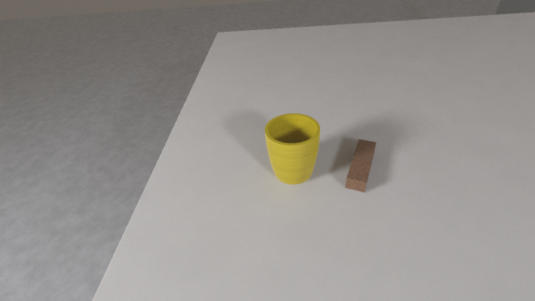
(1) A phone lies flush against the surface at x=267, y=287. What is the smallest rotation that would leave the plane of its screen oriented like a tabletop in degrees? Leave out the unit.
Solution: 0
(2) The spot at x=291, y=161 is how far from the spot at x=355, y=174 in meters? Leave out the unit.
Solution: 0.089
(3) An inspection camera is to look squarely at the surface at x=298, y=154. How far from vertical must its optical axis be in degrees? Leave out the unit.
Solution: 88
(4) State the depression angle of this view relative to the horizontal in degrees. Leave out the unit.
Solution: 39
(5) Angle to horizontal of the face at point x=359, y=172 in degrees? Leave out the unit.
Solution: 0
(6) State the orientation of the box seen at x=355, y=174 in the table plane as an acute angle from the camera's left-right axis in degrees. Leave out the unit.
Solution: 67
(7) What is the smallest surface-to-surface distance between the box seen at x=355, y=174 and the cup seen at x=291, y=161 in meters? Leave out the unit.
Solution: 0.045
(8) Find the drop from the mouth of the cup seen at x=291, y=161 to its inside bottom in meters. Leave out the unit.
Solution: 0.067
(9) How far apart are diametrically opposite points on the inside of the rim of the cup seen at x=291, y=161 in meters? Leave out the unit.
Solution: 0.063
